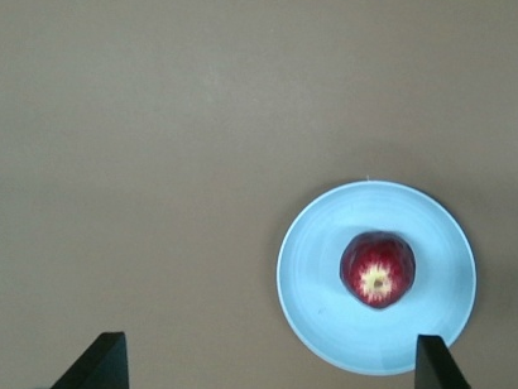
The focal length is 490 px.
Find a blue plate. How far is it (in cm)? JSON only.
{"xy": [364, 340], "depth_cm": 51.2}
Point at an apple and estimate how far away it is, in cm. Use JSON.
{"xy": [378, 262], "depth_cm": 43.2}
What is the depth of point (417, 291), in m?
0.505
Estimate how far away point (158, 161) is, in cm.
54.2
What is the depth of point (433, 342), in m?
0.142
